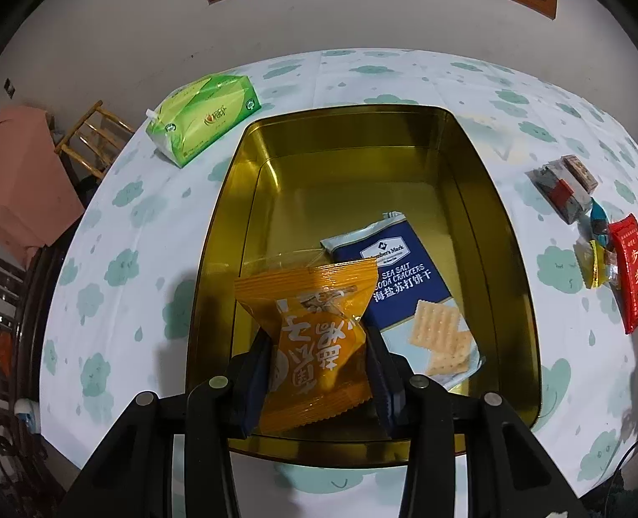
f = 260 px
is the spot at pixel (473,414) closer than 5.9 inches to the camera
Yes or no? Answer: Yes
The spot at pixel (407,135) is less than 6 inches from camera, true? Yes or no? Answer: No
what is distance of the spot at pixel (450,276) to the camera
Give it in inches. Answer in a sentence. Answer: The spot at pixel (450,276) is at a depth of 6.2 inches.
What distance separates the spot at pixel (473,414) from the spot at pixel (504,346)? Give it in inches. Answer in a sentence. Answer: The distance of the spot at pixel (473,414) from the spot at pixel (504,346) is about 3.2 inches.
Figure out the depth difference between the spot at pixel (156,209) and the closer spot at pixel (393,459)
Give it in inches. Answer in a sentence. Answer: The extra depth of the spot at pixel (156,209) over the spot at pixel (393,459) is 6.3 inches.
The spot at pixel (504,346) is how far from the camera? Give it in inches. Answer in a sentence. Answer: Measured from the camera, the spot at pixel (504,346) is 4.6 inches away.
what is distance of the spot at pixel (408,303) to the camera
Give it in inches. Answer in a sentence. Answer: From where the picture was taken, the spot at pixel (408,303) is about 5.4 inches away.
